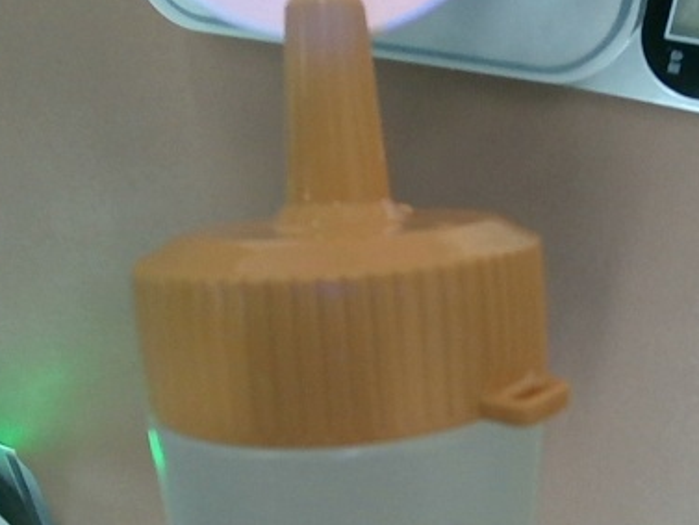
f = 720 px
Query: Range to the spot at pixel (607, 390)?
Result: From where the picture was taken, the spot at pixel (607, 390) is about 26.5 centimeters away.
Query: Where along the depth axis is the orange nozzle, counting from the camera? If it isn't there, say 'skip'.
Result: Looking through the camera, the orange nozzle is about 17.6 centimeters away.
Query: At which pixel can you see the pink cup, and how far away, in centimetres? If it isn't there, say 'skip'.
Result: skip
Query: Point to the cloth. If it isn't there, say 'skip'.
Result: skip
